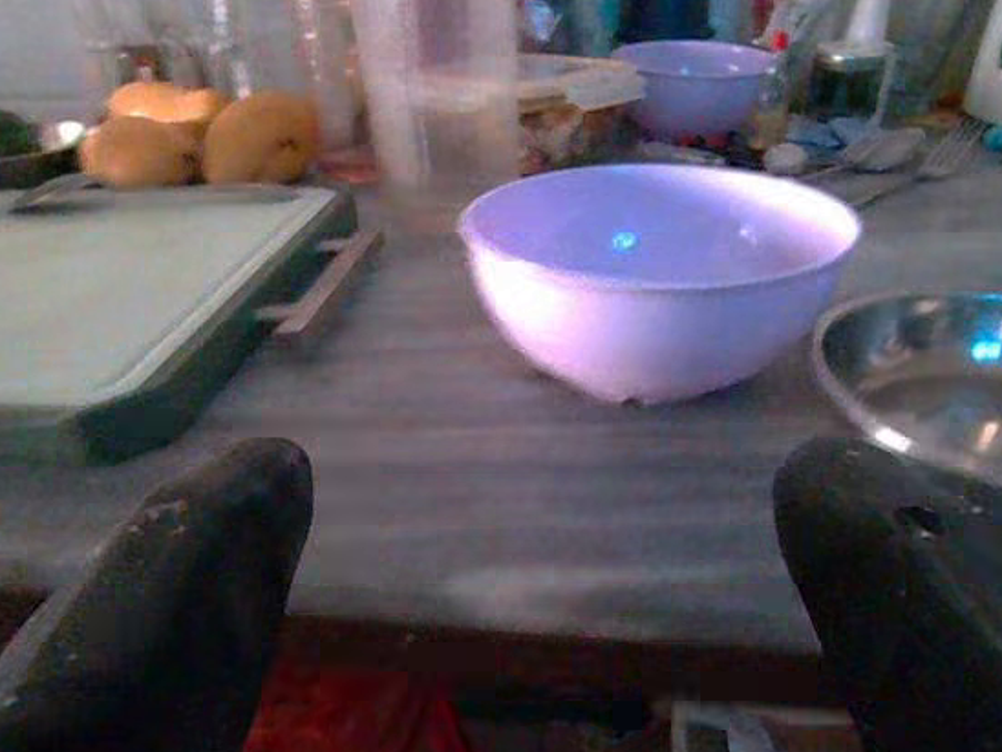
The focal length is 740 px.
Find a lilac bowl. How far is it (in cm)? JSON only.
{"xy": [671, 317], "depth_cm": 21.7}
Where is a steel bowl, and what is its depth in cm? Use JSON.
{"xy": [957, 381], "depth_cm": 25.6}
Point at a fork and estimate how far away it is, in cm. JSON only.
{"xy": [948, 154], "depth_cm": 51.9}
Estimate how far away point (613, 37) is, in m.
0.656
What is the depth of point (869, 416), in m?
0.225
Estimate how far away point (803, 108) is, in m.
0.615
